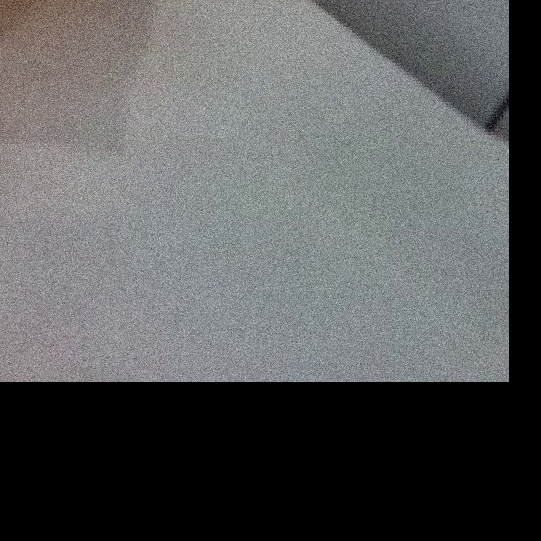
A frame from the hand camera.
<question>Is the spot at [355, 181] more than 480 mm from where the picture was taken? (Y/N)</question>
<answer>N</answer>
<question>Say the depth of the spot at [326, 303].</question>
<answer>Roughly 282 mm</answer>
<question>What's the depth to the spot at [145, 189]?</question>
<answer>Roughly 303 mm</answer>
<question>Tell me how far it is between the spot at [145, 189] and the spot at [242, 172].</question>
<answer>Roughly 44 mm</answer>
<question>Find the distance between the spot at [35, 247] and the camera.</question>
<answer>Roughly 284 mm</answer>
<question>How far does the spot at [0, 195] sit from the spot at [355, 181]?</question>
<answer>Roughly 155 mm</answer>
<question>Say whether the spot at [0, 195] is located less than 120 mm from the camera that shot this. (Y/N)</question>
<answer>N</answer>
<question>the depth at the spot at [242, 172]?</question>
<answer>Roughly 312 mm</answer>
